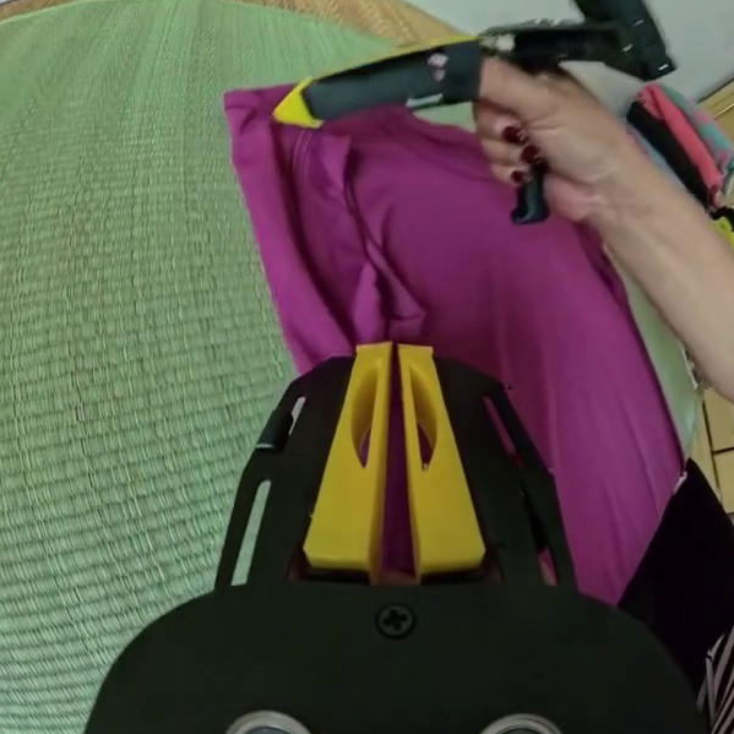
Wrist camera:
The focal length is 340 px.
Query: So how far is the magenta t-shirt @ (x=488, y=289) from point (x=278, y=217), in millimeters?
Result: Straight line: 155mm.
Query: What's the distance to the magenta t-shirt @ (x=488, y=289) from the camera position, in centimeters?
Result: Around 24.0cm.
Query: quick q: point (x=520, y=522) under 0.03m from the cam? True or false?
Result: false
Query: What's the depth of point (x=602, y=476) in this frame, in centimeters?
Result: 24.6cm from the camera.
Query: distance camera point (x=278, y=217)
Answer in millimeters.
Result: It's roughly 170mm from the lens.
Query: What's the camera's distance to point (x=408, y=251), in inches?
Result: Roughly 8.3in from the viewpoint.
